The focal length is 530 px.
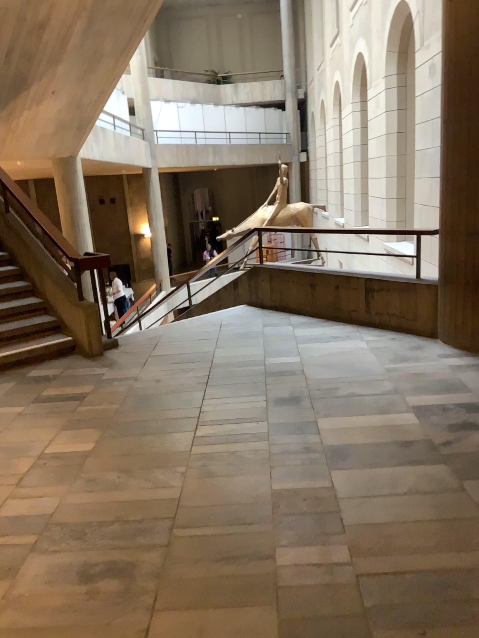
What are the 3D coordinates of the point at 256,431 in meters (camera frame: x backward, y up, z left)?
(-3.17, -0.71, -0.11)

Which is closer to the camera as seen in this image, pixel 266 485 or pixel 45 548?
pixel 45 548

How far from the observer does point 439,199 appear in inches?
167

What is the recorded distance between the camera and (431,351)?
4246mm

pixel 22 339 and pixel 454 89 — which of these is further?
pixel 22 339

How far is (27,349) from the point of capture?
15.2 feet

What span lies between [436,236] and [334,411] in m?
1.92

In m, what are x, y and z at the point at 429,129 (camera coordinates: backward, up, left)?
(-4.59, 1.58, -1.65)

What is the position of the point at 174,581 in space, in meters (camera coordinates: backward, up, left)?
(-2.03, -1.03, 0.24)

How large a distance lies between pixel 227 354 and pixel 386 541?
255 cm

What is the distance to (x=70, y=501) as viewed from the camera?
101 inches

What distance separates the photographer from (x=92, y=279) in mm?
4879

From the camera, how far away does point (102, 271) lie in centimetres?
498

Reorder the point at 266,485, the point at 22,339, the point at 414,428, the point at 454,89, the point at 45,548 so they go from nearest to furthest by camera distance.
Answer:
the point at 45,548, the point at 266,485, the point at 414,428, the point at 454,89, the point at 22,339

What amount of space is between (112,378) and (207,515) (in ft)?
6.48

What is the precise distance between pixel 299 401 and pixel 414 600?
1737 mm

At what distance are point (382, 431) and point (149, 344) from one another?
256cm

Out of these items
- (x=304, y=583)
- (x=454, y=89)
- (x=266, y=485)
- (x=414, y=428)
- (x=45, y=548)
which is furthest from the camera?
(x=454, y=89)

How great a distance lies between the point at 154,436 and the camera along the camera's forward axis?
3186 mm

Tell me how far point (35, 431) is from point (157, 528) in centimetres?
137

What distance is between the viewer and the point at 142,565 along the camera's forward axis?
212 centimetres

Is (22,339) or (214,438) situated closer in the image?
(214,438)

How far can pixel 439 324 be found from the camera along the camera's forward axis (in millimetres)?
4445
